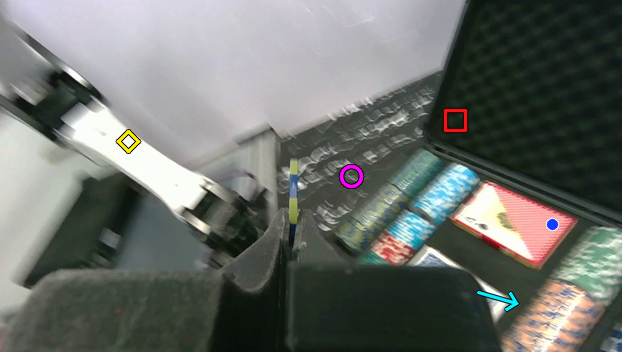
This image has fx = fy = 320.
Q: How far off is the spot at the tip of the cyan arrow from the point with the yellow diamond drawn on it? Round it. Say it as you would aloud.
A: Forty-nine centimetres.
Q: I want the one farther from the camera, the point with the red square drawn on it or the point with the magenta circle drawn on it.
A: The point with the magenta circle drawn on it.
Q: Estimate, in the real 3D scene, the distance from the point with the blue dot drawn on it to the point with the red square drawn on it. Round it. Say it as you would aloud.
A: Nineteen centimetres.
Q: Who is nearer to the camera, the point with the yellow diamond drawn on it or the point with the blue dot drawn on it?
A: The point with the blue dot drawn on it.
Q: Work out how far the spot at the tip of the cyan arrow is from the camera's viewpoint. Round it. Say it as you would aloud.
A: Twenty-nine centimetres.
